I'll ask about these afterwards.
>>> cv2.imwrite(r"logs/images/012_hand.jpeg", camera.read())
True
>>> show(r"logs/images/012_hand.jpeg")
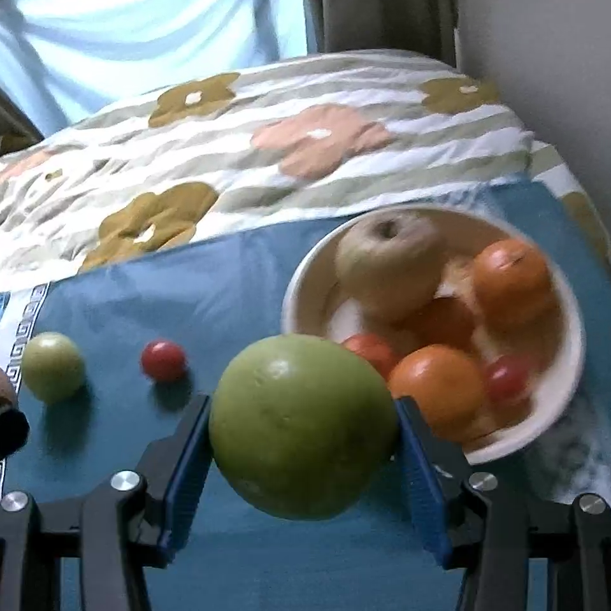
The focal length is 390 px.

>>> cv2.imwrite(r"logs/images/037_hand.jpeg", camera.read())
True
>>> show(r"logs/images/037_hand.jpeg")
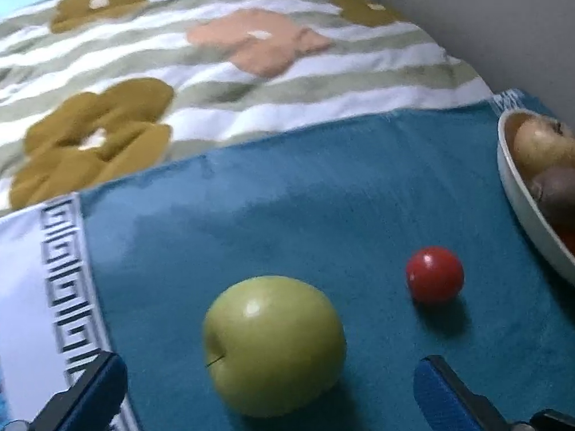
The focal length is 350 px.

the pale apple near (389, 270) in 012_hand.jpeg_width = 0.07 m.
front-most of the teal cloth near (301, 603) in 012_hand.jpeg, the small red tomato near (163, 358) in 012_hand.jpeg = The teal cloth.
